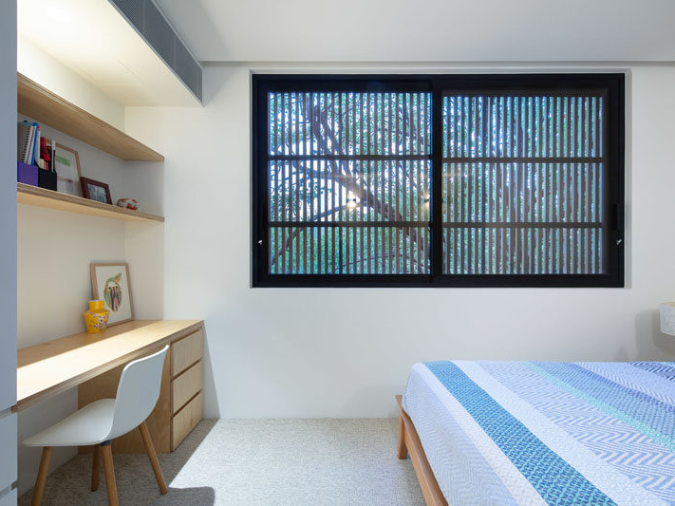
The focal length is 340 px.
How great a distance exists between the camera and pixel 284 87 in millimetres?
2705

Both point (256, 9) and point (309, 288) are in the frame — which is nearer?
point (256, 9)

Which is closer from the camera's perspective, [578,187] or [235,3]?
[235,3]

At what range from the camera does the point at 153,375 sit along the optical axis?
61.5 inches

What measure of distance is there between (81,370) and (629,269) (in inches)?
139

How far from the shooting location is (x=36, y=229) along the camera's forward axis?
1824 millimetres

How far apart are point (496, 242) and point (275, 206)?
175cm

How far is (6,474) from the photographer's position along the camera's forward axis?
1020 millimetres

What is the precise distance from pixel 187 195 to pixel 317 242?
1.05 m

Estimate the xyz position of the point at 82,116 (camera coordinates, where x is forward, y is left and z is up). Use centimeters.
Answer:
(173, 129, 69)

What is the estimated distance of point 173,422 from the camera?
6.87 ft

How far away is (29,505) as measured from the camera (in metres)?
1.65

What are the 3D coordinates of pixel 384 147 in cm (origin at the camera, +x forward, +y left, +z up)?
(269, -37, 83)

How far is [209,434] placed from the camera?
91.2 inches

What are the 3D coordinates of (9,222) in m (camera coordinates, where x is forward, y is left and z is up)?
(1.04, 1.00, 0.09)

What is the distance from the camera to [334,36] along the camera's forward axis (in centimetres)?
222

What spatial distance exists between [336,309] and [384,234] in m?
0.70

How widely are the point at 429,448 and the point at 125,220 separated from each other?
2488 mm

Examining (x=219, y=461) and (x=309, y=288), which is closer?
(x=219, y=461)

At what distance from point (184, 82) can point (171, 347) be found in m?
1.73

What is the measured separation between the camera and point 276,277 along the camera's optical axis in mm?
2699
